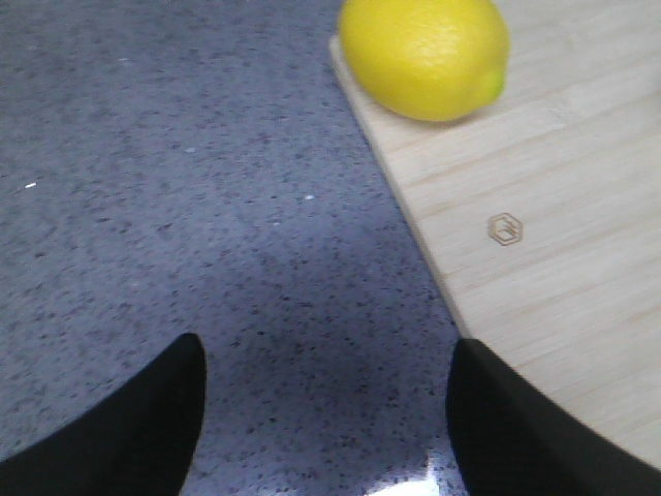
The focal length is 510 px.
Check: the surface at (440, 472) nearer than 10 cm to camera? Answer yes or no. no
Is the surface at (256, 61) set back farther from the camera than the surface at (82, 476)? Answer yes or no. yes
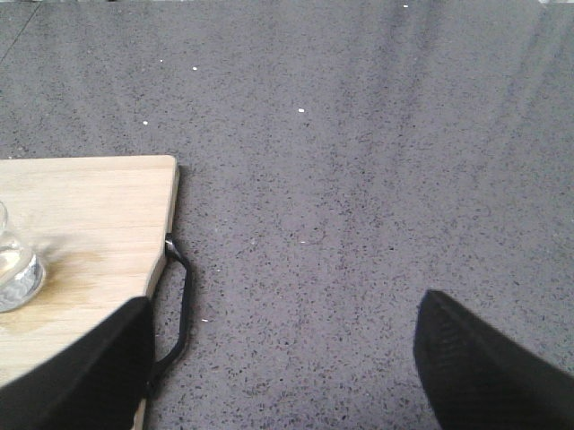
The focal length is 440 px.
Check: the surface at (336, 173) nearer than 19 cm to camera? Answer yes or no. no
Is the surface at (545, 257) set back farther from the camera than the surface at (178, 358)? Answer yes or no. yes
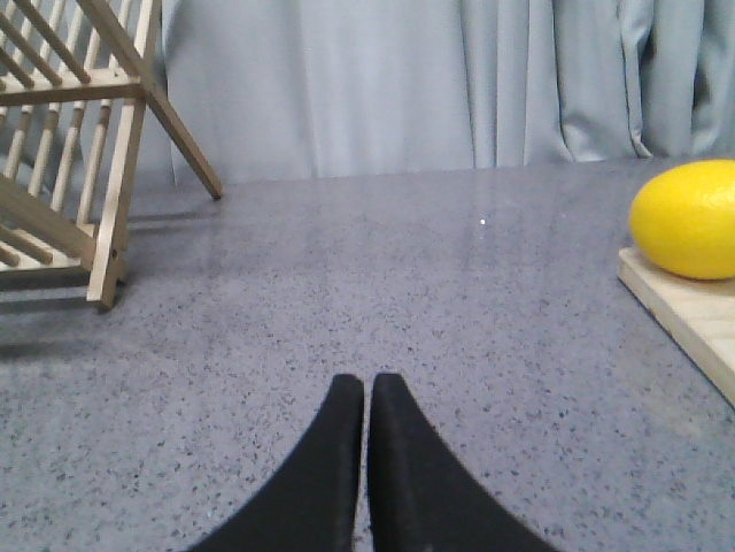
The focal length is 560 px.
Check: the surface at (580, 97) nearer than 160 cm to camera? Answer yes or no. yes
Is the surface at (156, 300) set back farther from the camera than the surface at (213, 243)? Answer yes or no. no
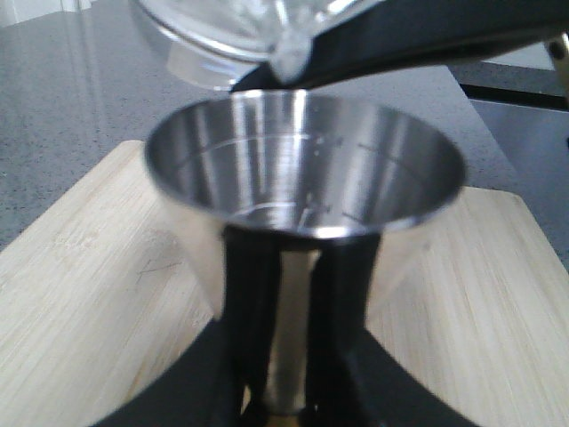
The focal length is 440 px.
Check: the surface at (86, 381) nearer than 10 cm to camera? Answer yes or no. no
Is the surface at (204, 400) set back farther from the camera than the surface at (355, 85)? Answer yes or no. no
